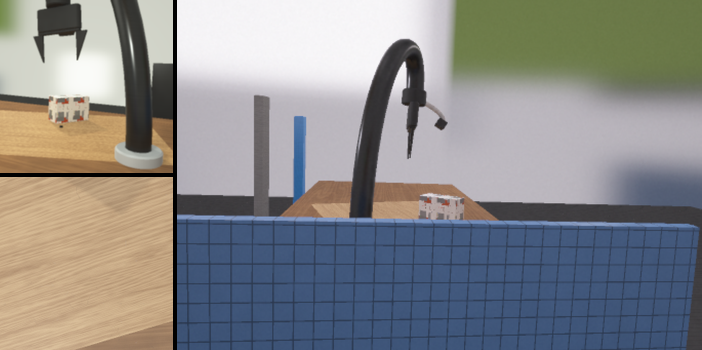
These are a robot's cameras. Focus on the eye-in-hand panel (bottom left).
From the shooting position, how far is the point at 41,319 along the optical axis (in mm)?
352

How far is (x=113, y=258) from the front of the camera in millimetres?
329

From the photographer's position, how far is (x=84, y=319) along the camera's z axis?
362 millimetres

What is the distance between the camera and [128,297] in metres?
0.357

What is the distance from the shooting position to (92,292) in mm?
345

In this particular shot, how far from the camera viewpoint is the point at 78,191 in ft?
0.943

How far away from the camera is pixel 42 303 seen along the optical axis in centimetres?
34.2
